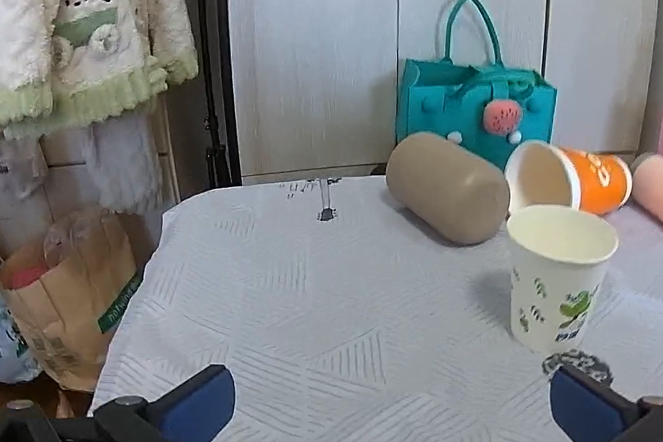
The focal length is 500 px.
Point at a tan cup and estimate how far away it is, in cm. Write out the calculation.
Location: (446, 188)
Edge pixels: (425, 224), (469, 151)
Size in pixels = √((469 - 425)² + (224 - 151)²) = 85 px
Physical size ≈ 7.6 cm
Depth = focal length · physical size / size in pixels = 500 · 7.6 / 85 = 44.7 cm
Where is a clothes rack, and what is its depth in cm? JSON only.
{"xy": [13, 7], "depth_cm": 41.4}
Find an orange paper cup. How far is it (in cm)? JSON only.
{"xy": [572, 178], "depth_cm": 41.4}
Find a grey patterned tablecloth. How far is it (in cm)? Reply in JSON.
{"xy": [328, 309], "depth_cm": 35.7}
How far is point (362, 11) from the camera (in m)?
0.941
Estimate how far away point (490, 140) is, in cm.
93.8
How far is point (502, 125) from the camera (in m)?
0.885
